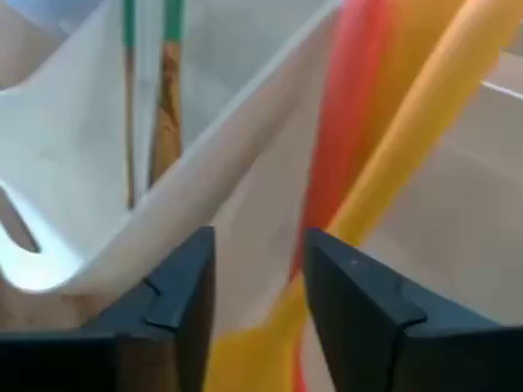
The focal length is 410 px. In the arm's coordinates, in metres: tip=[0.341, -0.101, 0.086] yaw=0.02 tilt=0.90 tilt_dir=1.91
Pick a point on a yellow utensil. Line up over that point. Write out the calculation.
Yellow utensil: pixel (407, 146)
Where the gripper would land: (323, 297)
Gap right in the image ≈ 0.042 m
Gap up in the image ≈ 0.030 m
Image right, in the arm's axes = (cos(yaw), sin(yaw)) = (cos(0.02), sin(0.02)) = (1.000, 0.020)
Image up, in the arm's axes = (-sin(yaw), cos(yaw)) = (-0.020, 1.000)
Move = gap right × image right + gap up × image up = 0.042 × (1.000, 0.020) + 0.030 × (-0.020, 1.000) = (0.041, 0.031) m
New position = tip + move = (0.341, -0.101) + (0.041, 0.031) = (0.382, -0.070) m
Distance to move = √(0.041² + 0.031²) = 0.051 m
Lined up before moving (within 0.02 m)? 0.051 ≥ 0.02, so no
